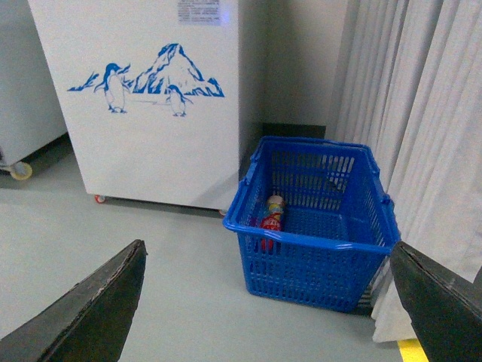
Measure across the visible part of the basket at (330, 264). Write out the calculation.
True size ≈ 33.2 cm
Edges: (230, 206), (399, 236)
Size in the image = √((399 - 230)² + (236 - 206)²) = 172 px
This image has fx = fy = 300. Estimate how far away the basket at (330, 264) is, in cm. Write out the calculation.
Depth = focal length × true size / size in the image = 300 × 33.2 / 172 = 57.9 cm
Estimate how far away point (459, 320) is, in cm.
7.3
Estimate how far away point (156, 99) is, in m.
0.763
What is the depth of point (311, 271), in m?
0.641
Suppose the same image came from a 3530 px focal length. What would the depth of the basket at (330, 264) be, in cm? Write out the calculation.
Depth = focal length × true size / size in the image = 3530 × 33.2 / 172 = 681.4 cm
